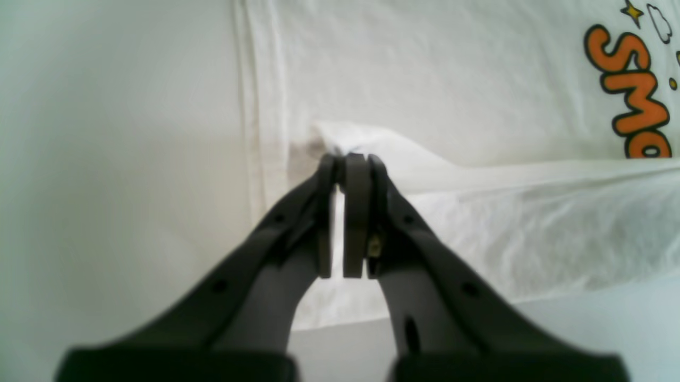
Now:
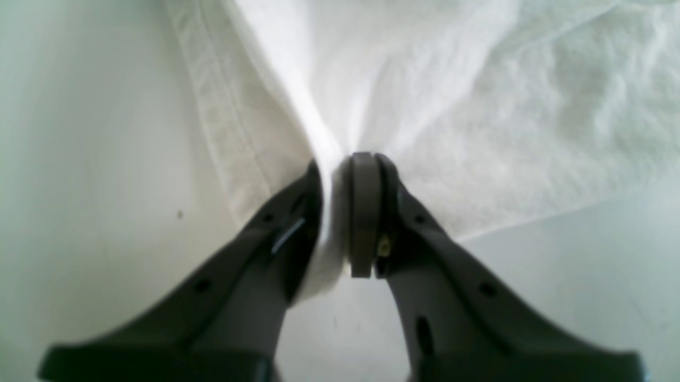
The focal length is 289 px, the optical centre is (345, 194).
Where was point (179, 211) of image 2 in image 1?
hidden
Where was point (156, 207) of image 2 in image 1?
hidden
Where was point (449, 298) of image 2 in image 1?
on the gripper
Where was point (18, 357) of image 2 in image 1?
out of view
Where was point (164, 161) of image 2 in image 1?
hidden
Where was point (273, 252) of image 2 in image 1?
on the gripper
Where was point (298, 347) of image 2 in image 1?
out of view
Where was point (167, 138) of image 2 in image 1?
hidden
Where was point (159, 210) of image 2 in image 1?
hidden
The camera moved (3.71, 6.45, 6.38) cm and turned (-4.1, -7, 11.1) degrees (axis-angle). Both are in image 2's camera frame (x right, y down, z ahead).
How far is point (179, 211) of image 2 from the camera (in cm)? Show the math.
Same point in image 1: hidden, so can't triangulate
Depth by eye ≈ 11.4 cm
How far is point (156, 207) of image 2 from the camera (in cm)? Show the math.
Same point in image 1: hidden, so can't triangulate
Depth by eye ≈ 11.4 cm
